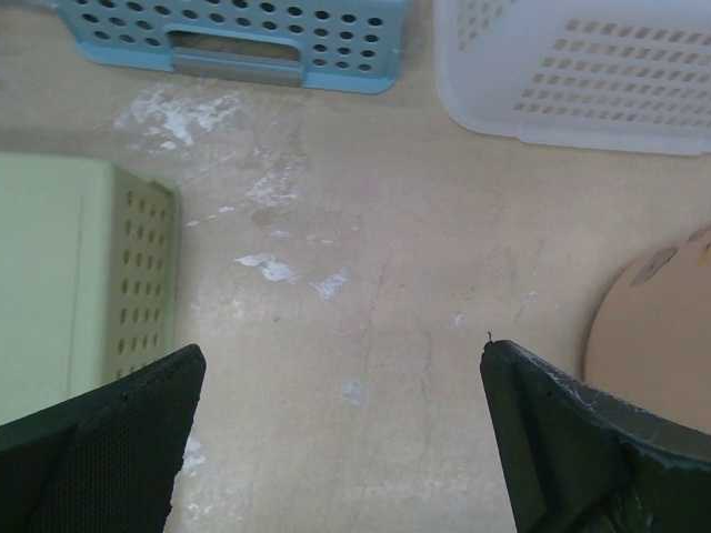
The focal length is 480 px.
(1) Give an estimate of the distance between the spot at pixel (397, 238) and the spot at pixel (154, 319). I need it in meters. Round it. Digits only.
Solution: 0.16
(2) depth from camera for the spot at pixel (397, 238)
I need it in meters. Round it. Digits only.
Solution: 0.32
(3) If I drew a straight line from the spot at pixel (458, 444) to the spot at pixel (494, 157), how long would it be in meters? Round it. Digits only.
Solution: 0.20
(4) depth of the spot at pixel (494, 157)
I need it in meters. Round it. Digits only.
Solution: 0.33
